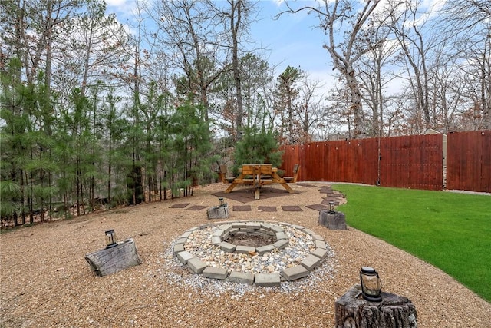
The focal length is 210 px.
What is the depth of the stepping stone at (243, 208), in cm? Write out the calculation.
Edges: (232, 208), (251, 208)
True size ≈ 37.5 cm
Apparent size = 251 - 232 = 19 px
Distance from the camera = focal length * true size / apparent size = 210 * 37.5 / 19 = 414.5 cm
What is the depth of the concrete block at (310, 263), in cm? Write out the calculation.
Edges: (305, 257), (317, 267)
True size ≈ 14.8 cm
Apparent size = sqrt((317 - 305)^2 + (267 - 257)^2) = 16 px
Distance from the camera = focal length * true size / apparent size = 210 * 14.8 / 16 = 194.2 cm
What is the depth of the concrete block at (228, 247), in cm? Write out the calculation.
Edges: (219, 244), (235, 250)
True size ≈ 17.3 cm
Apparent size = sqrt((235 - 219)^2 + (250 - 244)^2) = 17 px
Distance from the camera = focal length * true size / apparent size = 210 * 17.3 / 17 = 213.7 cm
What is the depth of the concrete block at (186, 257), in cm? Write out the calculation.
Edges: (177, 253), (186, 263)
True size ≈ 13.8 cm
Apparent size = sqrt((186 - 177)^2 + (263 - 253)^2) = 13 px
Distance from the camera = focal length * true size / apparent size = 210 * 13.8 / 13 = 222.9 cm
